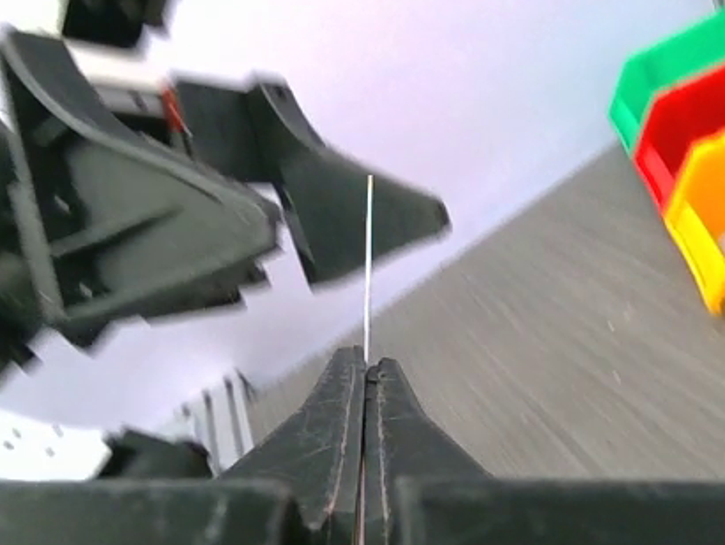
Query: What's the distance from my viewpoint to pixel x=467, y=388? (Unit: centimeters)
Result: The depth is 57.5 centimeters.
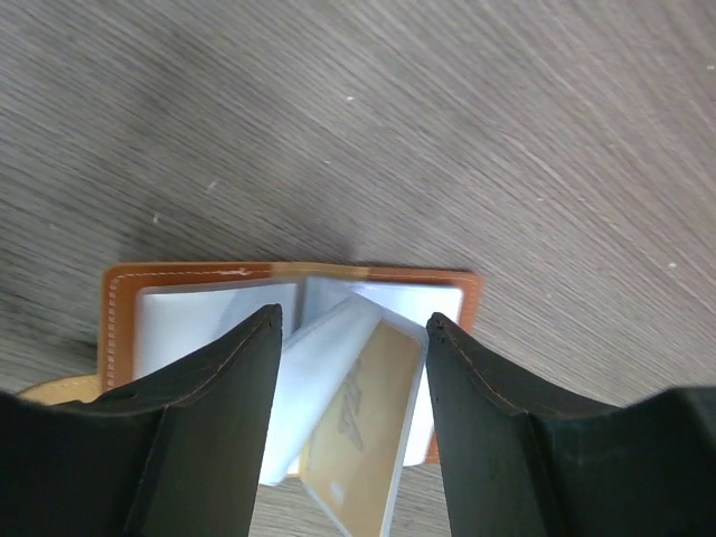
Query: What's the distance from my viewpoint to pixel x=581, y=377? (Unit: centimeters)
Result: The depth is 25.7 centimeters.
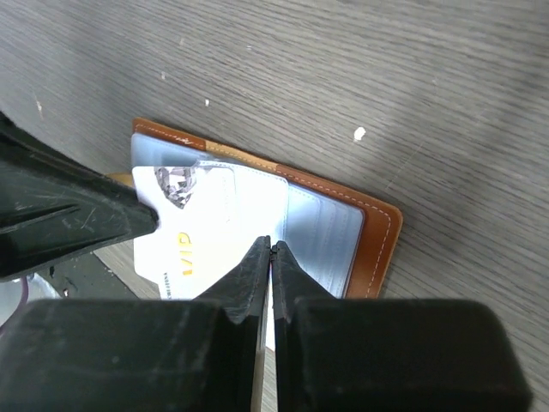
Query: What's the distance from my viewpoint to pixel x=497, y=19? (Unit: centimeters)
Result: The depth is 9.3 centimeters.
